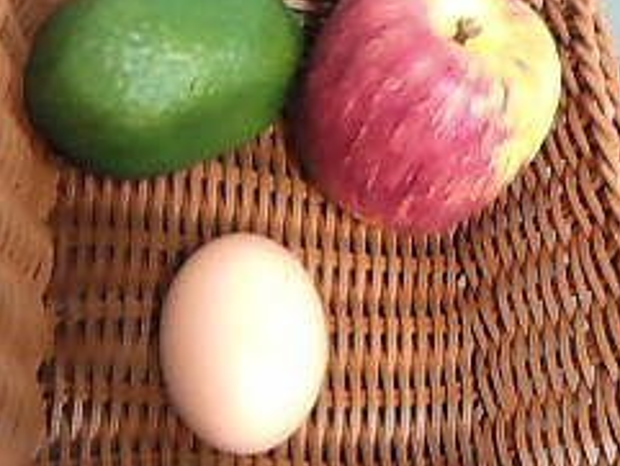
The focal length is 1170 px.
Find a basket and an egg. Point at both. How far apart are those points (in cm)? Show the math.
Basket: pixel (502, 348), depth ~ 34.9 cm
Egg: pixel (245, 328), depth ~ 29.3 cm
Gap across the image ~ 7.4 cm
Depth gap = 34.9 - 29.3 = 5.6 cm
Straight-line distance = sqrt(gap across the image**2 + depth gap**2) = sqrt(7.4**2 + 5.6**2) = 9.3 cm
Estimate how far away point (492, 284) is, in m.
0.36
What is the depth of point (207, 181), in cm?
34.8
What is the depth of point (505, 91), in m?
0.31
